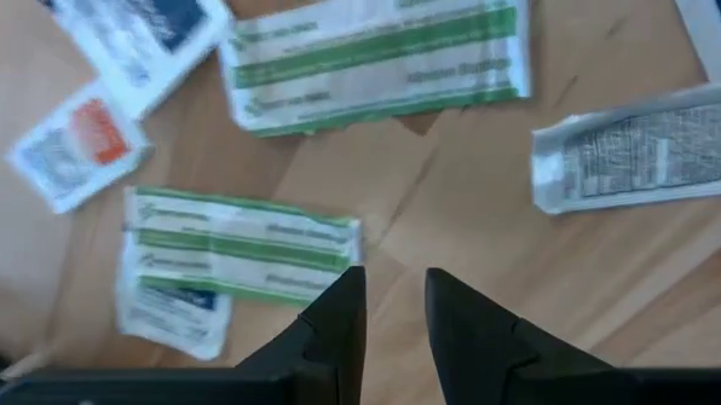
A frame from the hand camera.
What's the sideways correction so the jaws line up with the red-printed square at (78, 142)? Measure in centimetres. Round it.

Just about 12 cm left.

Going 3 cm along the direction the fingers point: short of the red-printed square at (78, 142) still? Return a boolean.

True

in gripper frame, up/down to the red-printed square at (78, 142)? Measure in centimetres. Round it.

Estimate: 3 cm up.

